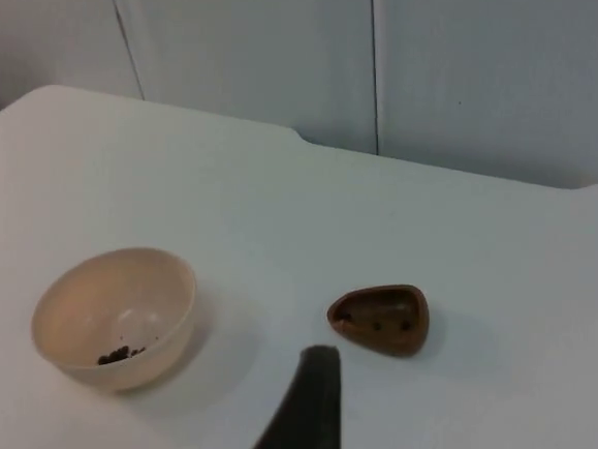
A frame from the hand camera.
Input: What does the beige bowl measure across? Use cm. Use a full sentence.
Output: The true width of the beige bowl is 14.4 centimeters.
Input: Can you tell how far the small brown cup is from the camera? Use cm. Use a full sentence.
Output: From where the picture was taken, the small brown cup is about 59.2 centimeters away.
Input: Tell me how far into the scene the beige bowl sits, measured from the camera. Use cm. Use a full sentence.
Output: Looking through the camera, the beige bowl is about 62.0 centimeters away.
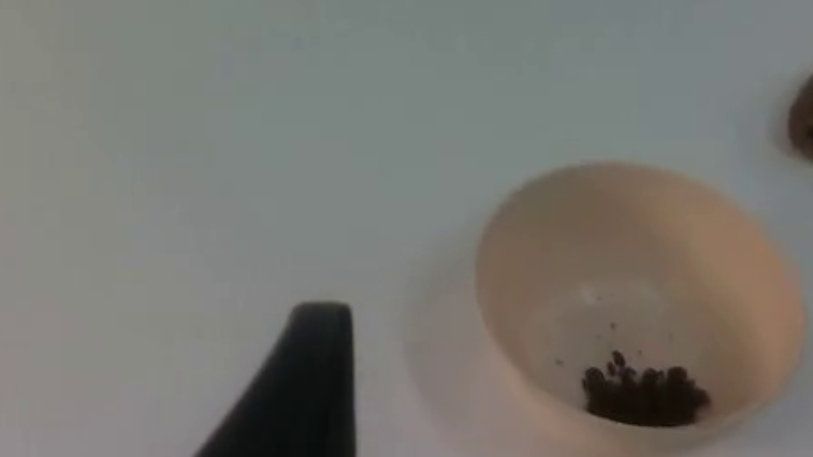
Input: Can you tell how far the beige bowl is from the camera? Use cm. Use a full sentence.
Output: From where the picture was taken, the beige bowl is about 55.3 centimeters away.
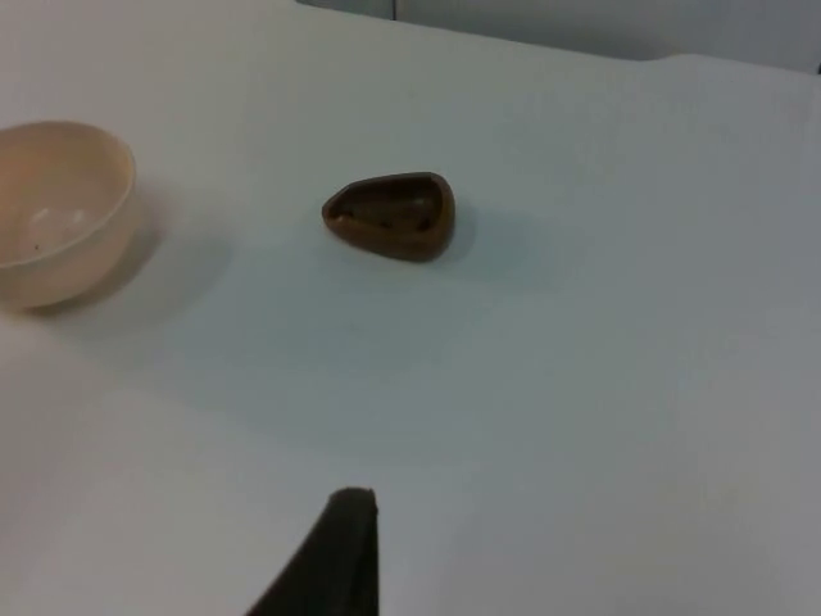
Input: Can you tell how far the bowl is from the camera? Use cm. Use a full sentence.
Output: From where the picture was taken, the bowl is about 57.6 centimeters away.
